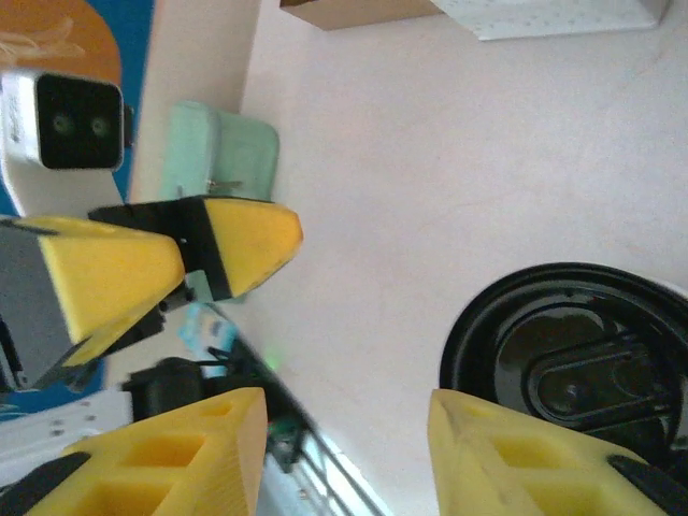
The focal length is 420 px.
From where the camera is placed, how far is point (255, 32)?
625 mm

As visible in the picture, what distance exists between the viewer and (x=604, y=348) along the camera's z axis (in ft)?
0.47

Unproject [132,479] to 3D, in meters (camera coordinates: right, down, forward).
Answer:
(-0.029, 0.031, 0.059)

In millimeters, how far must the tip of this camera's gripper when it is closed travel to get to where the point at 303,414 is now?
382

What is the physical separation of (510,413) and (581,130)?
8.61 inches

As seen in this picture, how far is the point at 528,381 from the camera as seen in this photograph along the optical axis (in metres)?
0.16

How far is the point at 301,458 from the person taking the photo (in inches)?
17.50

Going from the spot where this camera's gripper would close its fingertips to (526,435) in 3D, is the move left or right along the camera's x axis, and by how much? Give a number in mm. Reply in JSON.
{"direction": "right", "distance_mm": 30}

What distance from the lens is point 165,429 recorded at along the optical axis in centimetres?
7.2

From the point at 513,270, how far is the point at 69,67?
62.5 cm

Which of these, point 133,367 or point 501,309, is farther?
point 133,367

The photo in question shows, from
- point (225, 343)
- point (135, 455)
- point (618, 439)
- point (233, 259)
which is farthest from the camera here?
point (225, 343)

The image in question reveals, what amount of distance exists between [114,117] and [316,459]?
35.9 cm

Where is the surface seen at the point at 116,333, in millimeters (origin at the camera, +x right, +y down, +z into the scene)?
(-82, 27, 152)

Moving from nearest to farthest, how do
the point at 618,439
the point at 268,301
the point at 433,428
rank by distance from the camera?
1. the point at 433,428
2. the point at 618,439
3. the point at 268,301

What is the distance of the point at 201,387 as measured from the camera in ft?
1.49

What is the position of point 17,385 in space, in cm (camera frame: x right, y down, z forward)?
(-11.9, 4.7, 15.4)

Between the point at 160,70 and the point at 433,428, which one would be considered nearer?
the point at 433,428

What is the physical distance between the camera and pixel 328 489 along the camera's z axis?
1.315ft

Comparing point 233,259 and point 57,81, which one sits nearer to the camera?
point 57,81

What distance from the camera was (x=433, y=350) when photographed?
1.036 feet

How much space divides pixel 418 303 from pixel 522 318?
0.568ft

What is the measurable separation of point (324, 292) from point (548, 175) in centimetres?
24.6

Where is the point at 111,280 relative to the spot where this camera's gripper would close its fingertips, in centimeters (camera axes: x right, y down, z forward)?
(-7.4, -2.7, 3.8)

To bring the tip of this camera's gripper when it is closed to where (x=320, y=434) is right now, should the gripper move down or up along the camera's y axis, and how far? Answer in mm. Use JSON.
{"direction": "down", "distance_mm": 143}

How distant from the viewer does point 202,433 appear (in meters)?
0.07

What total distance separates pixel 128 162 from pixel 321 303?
419mm
